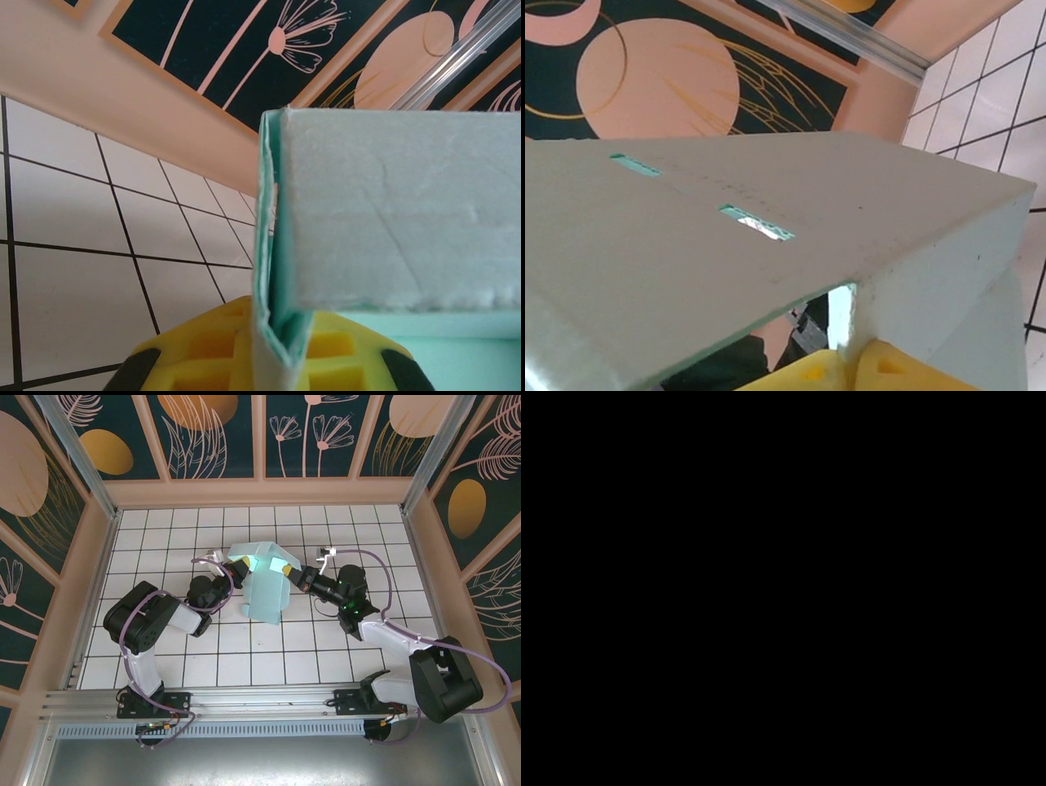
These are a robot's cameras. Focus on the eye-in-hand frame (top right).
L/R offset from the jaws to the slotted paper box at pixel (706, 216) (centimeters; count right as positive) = -3.4
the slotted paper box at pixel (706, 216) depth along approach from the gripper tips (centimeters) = 2.6
